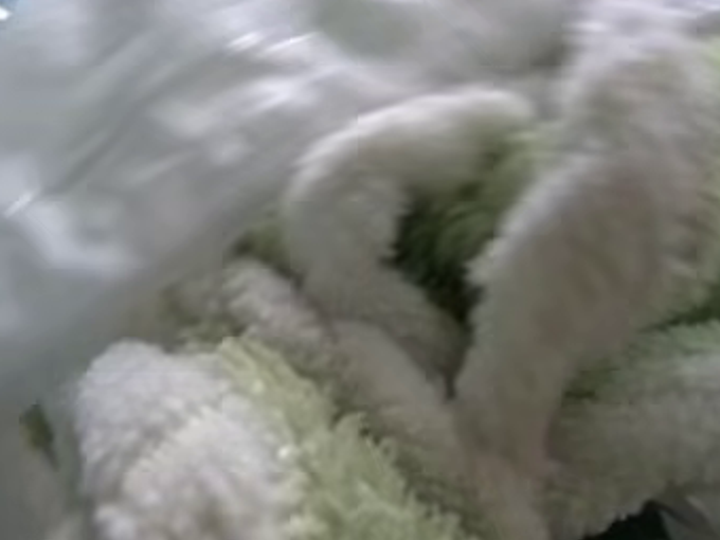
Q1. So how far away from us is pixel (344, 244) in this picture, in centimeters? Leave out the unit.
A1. 6.4

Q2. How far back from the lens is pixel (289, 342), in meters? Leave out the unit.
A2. 0.062

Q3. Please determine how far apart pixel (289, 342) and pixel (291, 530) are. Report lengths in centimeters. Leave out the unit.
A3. 1.4

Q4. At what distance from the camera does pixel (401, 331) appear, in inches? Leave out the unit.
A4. 2.5

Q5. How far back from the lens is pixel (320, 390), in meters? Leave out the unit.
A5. 0.061

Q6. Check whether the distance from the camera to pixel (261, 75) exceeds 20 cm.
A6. no

